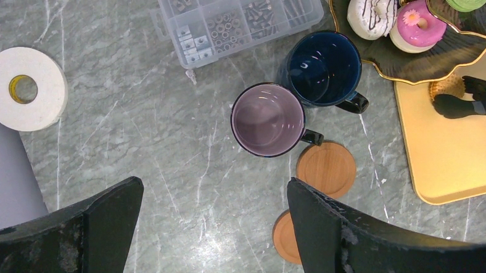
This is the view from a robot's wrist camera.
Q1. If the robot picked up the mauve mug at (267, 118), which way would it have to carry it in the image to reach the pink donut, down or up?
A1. up

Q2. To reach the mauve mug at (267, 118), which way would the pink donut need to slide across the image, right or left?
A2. left

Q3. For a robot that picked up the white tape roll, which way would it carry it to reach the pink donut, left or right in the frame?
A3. right

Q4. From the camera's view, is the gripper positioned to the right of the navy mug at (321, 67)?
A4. nope

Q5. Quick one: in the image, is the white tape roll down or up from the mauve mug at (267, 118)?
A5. up

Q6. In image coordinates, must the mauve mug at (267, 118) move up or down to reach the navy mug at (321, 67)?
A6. up

